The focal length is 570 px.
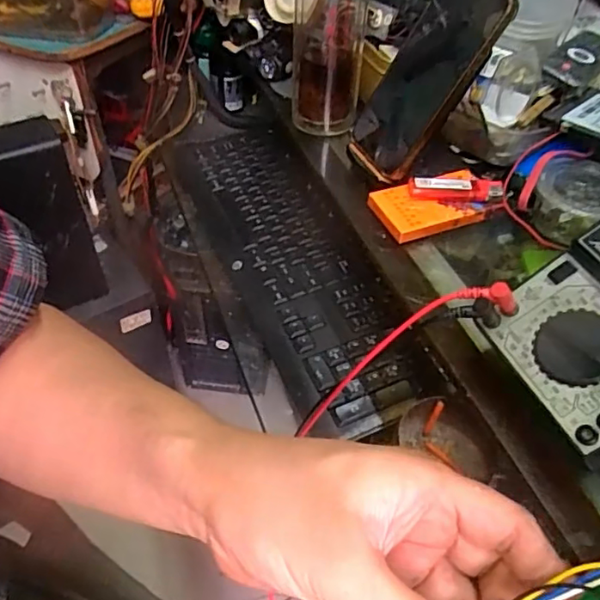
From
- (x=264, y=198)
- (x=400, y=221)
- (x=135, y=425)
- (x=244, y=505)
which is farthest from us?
(x=264, y=198)

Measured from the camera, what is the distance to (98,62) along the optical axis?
2.426 ft

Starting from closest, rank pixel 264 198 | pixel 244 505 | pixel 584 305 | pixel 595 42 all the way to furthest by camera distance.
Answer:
pixel 244 505 < pixel 584 305 < pixel 595 42 < pixel 264 198

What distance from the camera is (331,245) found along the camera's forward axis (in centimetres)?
61.4

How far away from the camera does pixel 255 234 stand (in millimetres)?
635

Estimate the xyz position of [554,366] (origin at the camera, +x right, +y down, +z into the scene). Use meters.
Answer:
(0.146, 0.038, 0.328)

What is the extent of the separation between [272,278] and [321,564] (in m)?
0.408

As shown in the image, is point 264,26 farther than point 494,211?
Yes

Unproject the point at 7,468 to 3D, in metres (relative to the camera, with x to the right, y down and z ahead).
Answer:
(-0.179, 0.103, 0.350)

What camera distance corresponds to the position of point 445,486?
0.226m

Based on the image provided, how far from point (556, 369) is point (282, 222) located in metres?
0.382

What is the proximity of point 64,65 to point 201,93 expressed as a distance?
18.4cm

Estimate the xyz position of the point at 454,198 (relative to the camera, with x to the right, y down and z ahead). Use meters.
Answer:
(0.131, -0.087, 0.485)

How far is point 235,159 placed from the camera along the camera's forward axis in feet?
2.398

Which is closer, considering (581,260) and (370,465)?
(370,465)

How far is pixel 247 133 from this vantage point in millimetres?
784

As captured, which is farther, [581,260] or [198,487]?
[581,260]

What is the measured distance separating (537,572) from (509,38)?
431 mm

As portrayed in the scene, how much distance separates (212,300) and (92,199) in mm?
299

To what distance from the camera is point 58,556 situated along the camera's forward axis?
550 mm

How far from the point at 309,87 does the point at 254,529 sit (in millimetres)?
457

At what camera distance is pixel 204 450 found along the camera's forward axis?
246mm

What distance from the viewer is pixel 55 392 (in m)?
0.310
